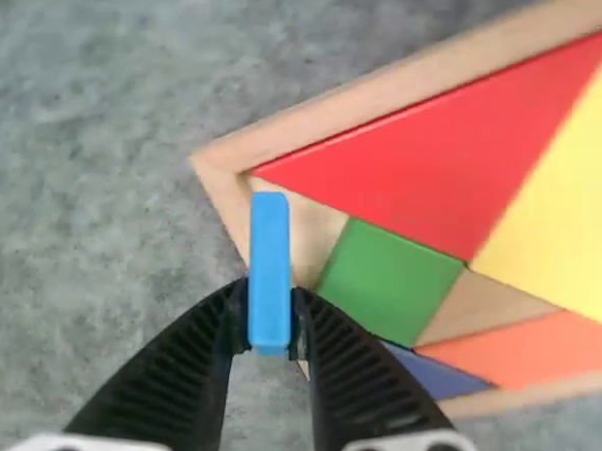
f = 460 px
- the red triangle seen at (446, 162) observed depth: 126 mm
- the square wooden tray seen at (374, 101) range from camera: 121 mm
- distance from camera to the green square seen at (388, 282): 145 mm
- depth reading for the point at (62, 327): 174 mm
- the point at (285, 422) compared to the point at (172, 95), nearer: The point at (172, 95)
